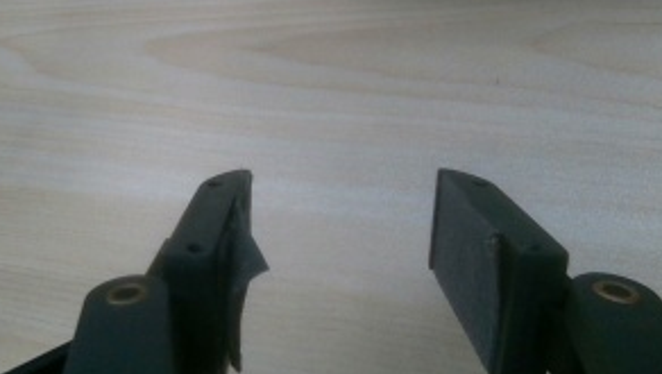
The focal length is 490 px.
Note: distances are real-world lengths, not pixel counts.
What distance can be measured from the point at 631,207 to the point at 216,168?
0.432 ft

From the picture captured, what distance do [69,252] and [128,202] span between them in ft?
0.101

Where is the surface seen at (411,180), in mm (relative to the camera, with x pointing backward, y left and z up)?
(-160, -25, 2)

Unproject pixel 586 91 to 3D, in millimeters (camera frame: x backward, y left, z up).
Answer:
(-154, -77, 29)

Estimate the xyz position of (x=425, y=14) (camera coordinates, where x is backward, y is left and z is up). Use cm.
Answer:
(-17.4, -3.3, 6.1)

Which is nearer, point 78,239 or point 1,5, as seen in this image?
point 78,239

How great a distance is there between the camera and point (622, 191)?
14.5 cm

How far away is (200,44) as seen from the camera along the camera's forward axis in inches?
7.68

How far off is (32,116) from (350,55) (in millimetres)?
143

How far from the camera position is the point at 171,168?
18.3 centimetres

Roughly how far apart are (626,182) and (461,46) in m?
0.065

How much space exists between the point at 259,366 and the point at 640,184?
4.90 inches

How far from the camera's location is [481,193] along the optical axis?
9.2cm

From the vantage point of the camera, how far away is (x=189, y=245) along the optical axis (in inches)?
2.99

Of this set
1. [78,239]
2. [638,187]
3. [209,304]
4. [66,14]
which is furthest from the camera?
[66,14]

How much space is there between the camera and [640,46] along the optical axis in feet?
0.505

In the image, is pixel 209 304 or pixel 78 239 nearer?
pixel 209 304

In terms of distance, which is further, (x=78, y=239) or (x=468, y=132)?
(x=78, y=239)

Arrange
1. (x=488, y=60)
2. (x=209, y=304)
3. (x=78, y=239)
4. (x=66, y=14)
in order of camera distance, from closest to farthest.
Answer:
(x=209, y=304)
(x=488, y=60)
(x=78, y=239)
(x=66, y=14)

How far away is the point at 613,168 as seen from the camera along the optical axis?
0.147 meters

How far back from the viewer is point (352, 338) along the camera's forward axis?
0.499ft

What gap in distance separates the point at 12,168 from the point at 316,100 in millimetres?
137

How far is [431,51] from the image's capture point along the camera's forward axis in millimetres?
170
